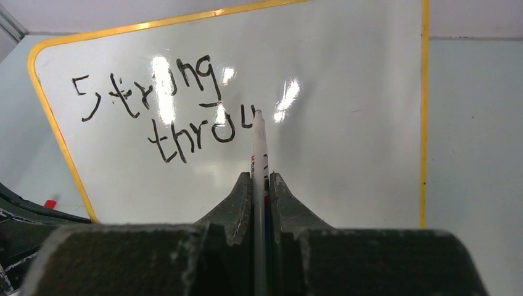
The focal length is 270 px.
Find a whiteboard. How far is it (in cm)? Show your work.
Location: (149, 87)
Endpoints: (46, 113), (419, 113)
Apparent size = 419 − 46 = 373 px
Physical size ≈ 34.7 cm
Depth = focal length × physical size / apparent size = 270 × 34.7 / 373 = 25.1 cm
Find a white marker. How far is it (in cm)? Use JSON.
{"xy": [262, 191], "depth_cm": 11.3}
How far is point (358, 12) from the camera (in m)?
0.227
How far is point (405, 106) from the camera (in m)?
0.249
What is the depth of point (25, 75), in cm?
56.8
